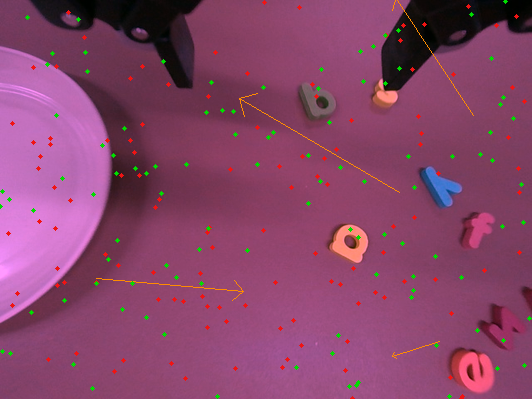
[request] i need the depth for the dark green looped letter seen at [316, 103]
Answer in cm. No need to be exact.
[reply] 27 cm
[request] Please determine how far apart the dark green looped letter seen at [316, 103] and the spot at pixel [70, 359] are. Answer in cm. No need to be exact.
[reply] 26 cm
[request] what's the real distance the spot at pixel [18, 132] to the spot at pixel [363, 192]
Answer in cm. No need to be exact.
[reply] 26 cm
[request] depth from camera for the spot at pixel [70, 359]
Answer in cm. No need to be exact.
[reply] 20 cm
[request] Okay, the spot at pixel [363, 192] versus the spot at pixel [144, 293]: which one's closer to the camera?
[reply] the spot at pixel [144, 293]
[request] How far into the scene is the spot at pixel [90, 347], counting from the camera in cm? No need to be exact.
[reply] 20 cm
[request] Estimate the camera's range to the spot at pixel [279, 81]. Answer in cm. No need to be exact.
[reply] 27 cm
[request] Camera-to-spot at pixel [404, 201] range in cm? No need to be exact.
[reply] 26 cm
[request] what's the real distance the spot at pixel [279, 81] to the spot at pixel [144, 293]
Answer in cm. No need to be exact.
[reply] 20 cm
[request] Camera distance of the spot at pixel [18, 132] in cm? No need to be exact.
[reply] 23 cm
